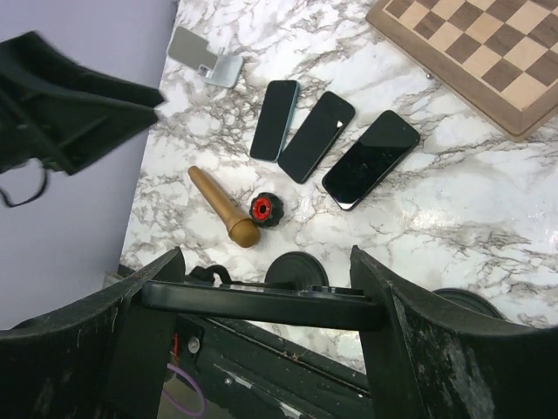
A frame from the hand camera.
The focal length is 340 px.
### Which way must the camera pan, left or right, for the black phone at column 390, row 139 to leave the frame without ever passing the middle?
left

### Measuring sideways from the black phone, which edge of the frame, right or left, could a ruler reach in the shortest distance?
right

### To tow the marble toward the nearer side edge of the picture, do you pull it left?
no

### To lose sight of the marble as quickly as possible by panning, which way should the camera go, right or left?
left

